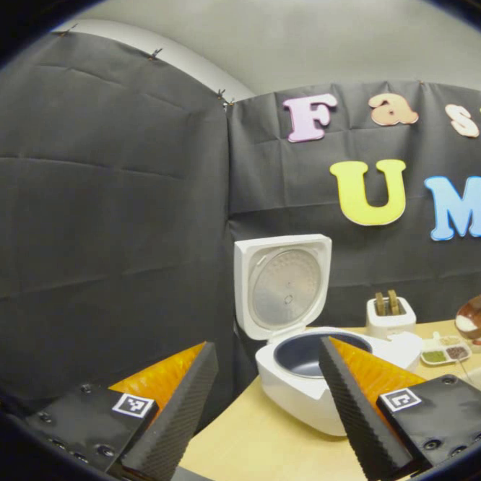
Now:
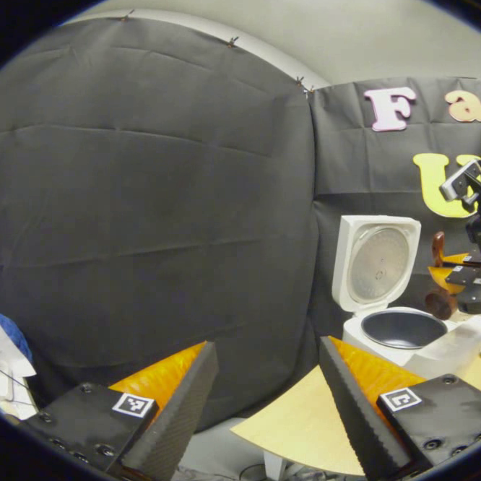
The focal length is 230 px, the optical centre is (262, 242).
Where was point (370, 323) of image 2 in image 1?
[283, 350]
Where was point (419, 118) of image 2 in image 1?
[338, 125]
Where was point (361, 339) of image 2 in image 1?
[271, 368]
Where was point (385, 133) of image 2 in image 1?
[302, 143]
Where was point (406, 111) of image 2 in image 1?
[325, 119]
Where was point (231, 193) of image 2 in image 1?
[134, 219]
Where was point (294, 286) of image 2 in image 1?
[215, 311]
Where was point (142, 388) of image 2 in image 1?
on the gripper
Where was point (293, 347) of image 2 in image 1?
[229, 372]
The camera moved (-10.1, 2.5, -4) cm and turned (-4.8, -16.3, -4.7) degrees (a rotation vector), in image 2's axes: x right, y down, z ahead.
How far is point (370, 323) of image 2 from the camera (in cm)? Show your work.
Same point in image 1: (283, 350)
Lens distortion: too large to triangulate
Depth by eye: about 49.8 cm
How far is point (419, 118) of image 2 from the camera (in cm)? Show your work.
Same point in image 1: (338, 125)
Lens distortion: too large to triangulate
Depth by eye: about 77.8 cm
